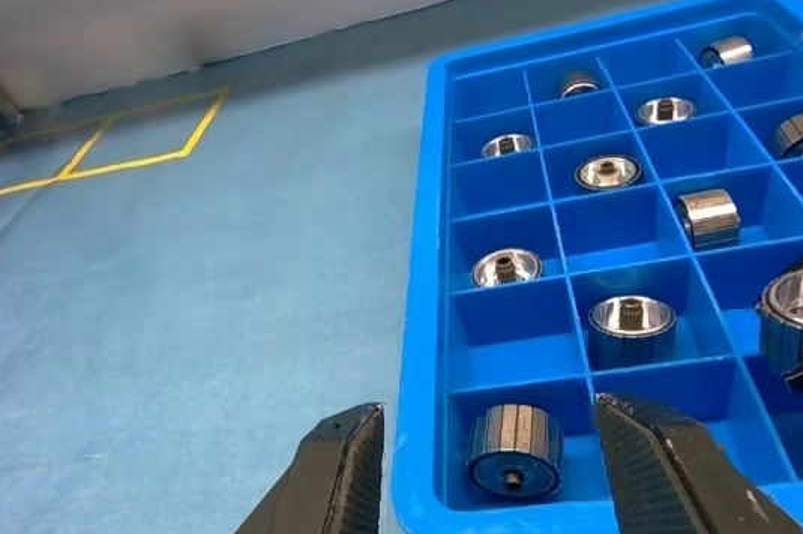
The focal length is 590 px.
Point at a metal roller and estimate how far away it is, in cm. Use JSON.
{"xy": [517, 438], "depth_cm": 19.8}
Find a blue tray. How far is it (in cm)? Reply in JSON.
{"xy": [484, 347], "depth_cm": 28.0}
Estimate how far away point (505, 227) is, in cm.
29.3
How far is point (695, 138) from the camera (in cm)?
31.4
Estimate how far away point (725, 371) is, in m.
0.204
